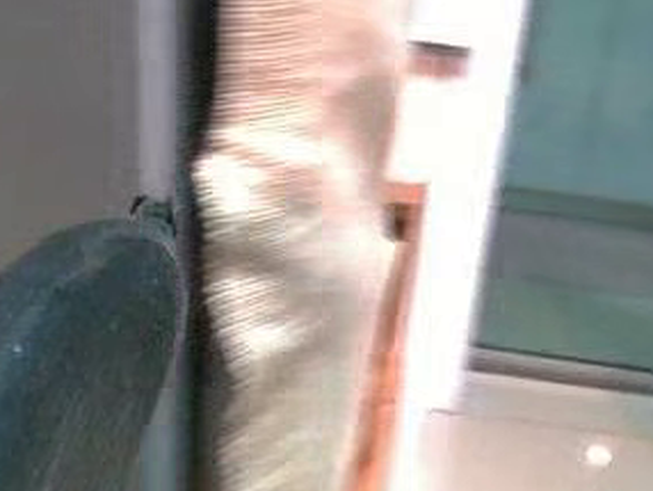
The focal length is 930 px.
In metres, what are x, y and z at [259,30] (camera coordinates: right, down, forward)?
(-0.019, -0.060, 0.261)

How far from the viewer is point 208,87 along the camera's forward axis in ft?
0.843

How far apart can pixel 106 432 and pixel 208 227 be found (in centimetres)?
18.2

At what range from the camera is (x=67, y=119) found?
0.805 feet

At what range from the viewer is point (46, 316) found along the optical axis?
2.90 inches

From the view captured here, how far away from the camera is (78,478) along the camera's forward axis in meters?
0.078

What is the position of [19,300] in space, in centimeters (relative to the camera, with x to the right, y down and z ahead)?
(-2.4, 0.4, 7.6)

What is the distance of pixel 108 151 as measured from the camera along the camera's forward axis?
0.814ft

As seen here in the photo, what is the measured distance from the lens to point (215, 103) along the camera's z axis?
0.852 ft

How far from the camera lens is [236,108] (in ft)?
0.867

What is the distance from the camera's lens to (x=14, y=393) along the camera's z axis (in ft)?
0.220

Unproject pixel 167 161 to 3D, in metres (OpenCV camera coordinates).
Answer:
(-0.042, -0.023, 0.252)

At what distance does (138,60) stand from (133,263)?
16.1cm

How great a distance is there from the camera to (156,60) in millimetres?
243
